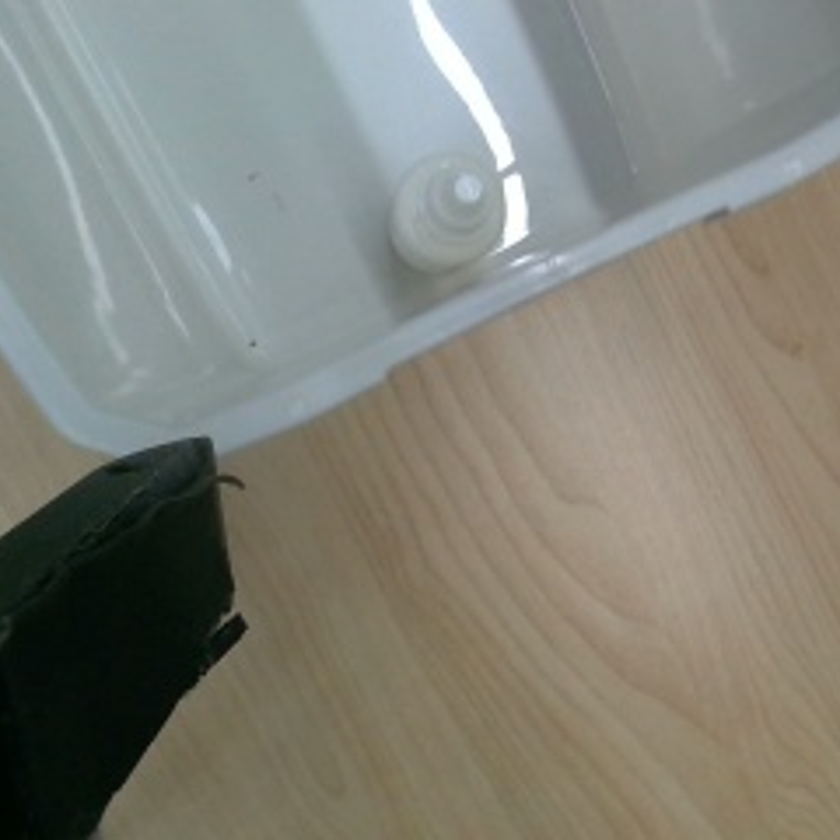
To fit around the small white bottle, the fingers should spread 1.4 inches.
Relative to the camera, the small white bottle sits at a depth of 9.8 inches.
